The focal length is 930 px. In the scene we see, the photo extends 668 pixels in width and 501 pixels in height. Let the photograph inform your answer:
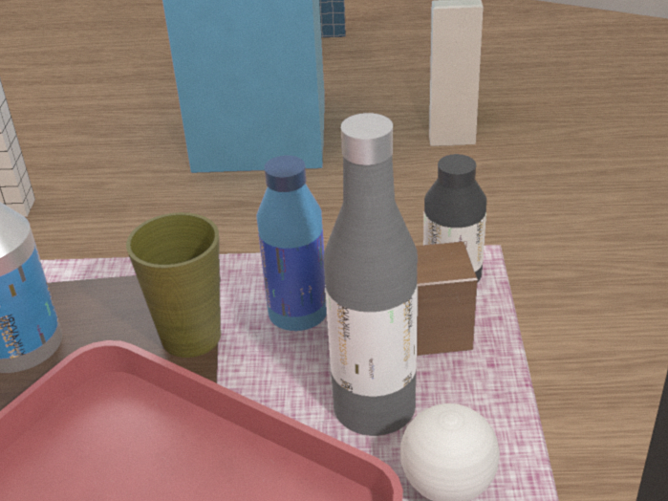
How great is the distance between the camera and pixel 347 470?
614mm

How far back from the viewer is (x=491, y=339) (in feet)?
2.378

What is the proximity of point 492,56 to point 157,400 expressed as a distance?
2.260 metres

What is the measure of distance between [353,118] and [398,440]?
0.236 m

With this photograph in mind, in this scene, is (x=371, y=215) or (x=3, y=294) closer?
(x=371, y=215)

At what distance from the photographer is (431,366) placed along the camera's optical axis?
2.310 feet

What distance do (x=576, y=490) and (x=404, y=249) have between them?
1054mm

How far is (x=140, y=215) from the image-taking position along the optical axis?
217.3 centimetres

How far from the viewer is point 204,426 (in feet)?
2.170

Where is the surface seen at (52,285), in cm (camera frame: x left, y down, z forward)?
(24.4, 3.0, 80.5)

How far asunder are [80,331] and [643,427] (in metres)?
1.137

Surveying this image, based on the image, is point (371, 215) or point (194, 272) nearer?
point (371, 215)

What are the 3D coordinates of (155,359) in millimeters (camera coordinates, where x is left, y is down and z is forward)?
(131, 80, 679)

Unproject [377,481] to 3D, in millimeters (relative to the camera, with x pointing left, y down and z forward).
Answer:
(-28, 150, 600)

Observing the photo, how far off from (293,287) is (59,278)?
230 mm

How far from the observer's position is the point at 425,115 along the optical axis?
8.176ft

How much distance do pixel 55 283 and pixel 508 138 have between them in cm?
174.4

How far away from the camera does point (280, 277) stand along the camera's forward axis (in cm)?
71.2

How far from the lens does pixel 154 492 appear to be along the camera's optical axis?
0.617 m

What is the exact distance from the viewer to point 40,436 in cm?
66.1
